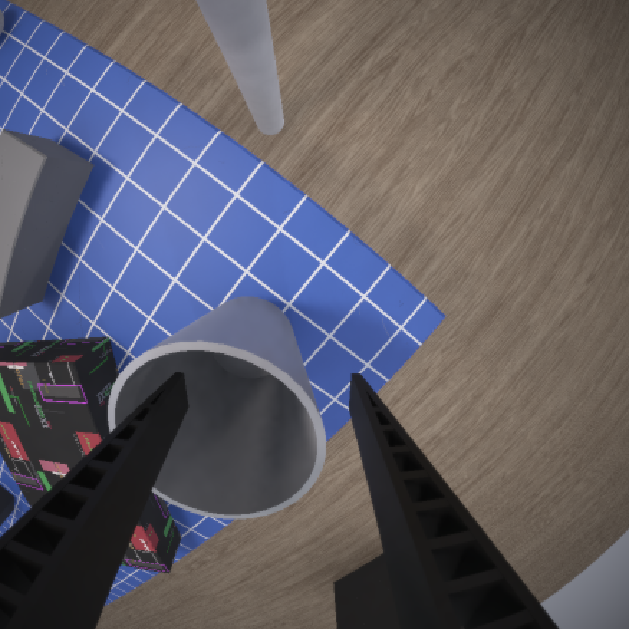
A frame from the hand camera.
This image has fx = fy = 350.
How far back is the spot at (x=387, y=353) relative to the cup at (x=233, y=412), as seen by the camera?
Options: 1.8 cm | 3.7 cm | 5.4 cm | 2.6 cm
3.7 cm
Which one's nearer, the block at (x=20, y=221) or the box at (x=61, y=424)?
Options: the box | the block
the block
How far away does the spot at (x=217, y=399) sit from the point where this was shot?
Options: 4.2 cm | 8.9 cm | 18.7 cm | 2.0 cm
18.7 cm
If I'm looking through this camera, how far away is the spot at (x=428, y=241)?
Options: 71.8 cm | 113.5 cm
113.5 cm
